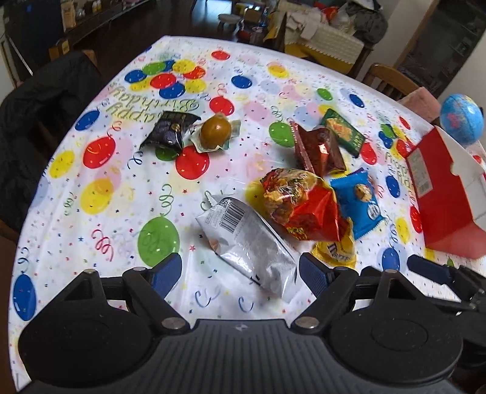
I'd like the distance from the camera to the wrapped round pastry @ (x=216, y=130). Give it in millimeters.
around 267 mm

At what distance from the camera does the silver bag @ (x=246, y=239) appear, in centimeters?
around 22.1 cm

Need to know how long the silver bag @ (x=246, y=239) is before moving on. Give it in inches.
around 3.9 in

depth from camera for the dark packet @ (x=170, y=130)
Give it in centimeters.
around 25.1 cm

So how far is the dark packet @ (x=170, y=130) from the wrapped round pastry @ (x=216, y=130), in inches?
around 2.2 in

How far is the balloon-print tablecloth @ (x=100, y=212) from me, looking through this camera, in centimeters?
around 21.5 cm

